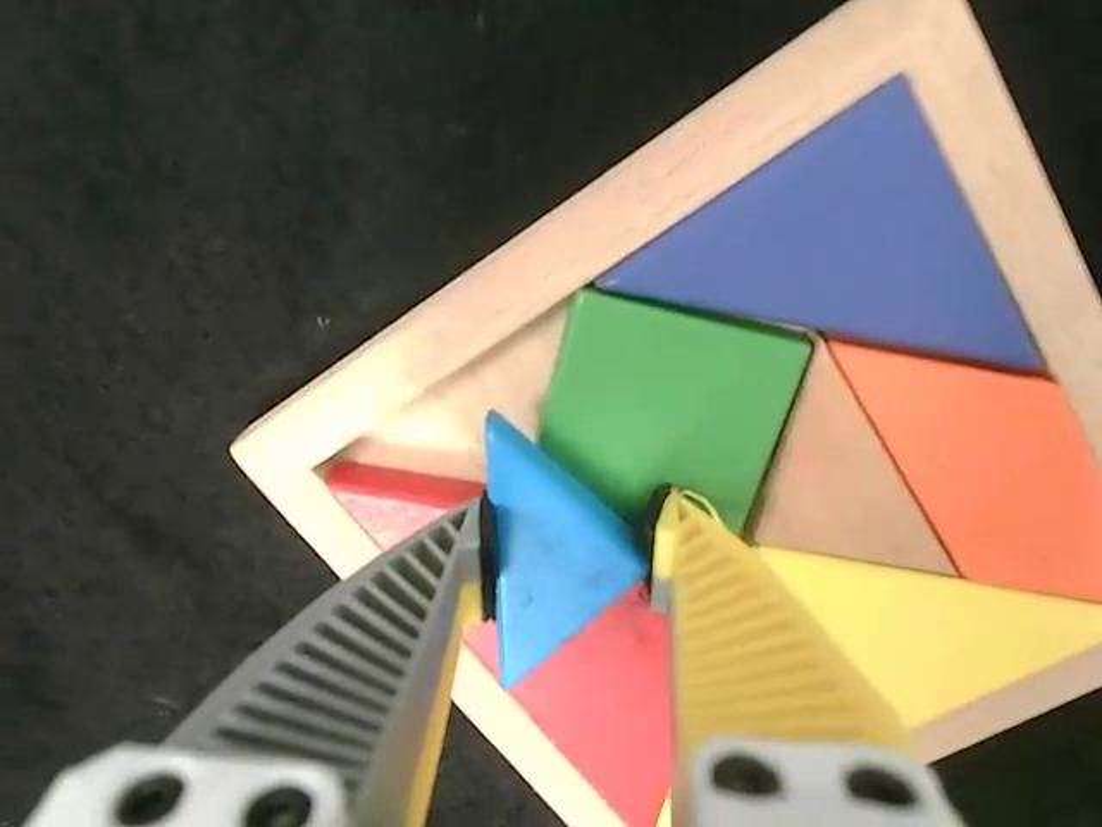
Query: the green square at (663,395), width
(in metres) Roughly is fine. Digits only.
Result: 0.04
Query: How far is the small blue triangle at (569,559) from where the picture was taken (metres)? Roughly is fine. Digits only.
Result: 0.12
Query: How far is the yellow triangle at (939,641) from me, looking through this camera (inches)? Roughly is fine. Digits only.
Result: 5
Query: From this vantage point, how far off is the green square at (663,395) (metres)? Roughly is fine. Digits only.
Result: 0.12
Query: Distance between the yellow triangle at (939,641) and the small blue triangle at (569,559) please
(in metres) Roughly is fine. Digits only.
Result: 0.07
